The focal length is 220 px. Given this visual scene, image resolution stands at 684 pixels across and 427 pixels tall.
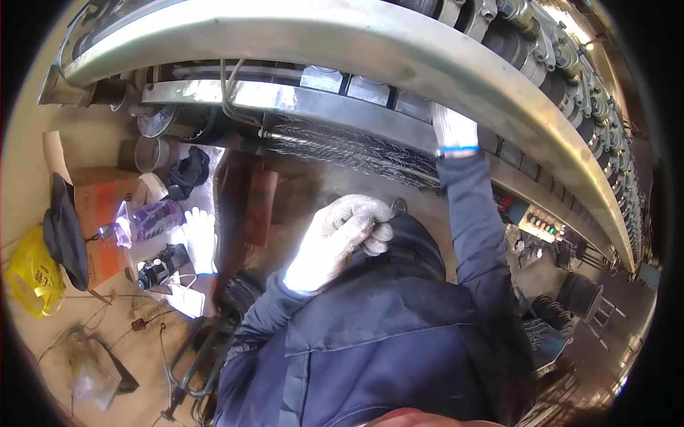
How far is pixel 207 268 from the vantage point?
0.660m

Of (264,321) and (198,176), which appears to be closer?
(264,321)

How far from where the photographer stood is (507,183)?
36.3 centimetres

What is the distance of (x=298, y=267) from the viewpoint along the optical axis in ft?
0.915

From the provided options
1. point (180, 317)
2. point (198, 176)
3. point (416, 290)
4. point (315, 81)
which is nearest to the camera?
point (416, 290)

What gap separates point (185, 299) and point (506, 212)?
1301mm

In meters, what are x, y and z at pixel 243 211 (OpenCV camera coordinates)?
(-0.455, -0.015, 1.051)

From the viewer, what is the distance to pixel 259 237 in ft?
3.243

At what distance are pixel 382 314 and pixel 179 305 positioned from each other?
89.9 cm

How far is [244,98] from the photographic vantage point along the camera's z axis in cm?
32.3

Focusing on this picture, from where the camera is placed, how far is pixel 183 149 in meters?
0.608

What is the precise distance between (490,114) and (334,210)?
7.57 inches

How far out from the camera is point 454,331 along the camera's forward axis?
0.619 ft

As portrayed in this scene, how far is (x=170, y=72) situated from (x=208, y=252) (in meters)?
0.574

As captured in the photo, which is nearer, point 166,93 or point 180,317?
point 166,93

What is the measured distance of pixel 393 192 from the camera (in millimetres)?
1361

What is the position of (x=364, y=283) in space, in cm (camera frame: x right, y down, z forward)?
(4.5, 9.9, 30.2)

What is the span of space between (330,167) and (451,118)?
3.723 ft

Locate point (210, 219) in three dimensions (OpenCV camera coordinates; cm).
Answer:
(-41.3, 1.9, 65.7)

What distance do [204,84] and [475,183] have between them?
0.480 m

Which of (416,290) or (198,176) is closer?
(416,290)

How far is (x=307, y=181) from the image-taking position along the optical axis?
4.407 ft

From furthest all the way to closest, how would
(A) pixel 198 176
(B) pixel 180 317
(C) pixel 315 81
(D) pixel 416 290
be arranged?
1. (B) pixel 180 317
2. (A) pixel 198 176
3. (C) pixel 315 81
4. (D) pixel 416 290
